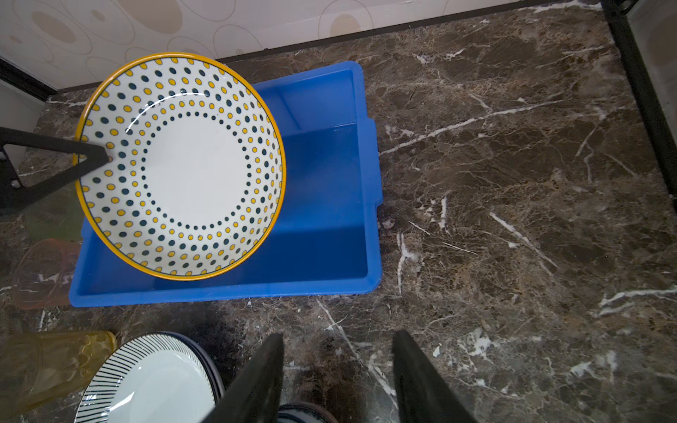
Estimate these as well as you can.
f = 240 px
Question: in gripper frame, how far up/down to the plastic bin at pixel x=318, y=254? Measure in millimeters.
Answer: 106 millimeters down

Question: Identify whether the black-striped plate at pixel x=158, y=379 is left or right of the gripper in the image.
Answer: left

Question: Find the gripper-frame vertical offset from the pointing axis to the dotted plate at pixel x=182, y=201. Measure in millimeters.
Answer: 21 millimeters down

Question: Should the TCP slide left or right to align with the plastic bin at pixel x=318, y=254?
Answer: left

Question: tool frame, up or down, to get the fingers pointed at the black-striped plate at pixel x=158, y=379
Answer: down

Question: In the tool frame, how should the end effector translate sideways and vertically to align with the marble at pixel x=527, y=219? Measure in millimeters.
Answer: 227 millimeters to the right, 49 millimeters down

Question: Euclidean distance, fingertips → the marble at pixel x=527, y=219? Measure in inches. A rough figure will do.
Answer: approx. 12 inches

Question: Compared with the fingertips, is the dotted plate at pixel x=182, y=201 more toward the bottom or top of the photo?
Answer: top

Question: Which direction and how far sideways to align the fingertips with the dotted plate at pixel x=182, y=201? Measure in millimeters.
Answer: 168 millimeters to the left

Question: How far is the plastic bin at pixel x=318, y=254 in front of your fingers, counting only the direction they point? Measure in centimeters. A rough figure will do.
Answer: approx. 20 centimeters

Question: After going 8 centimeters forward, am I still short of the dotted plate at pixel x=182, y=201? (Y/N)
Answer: Y

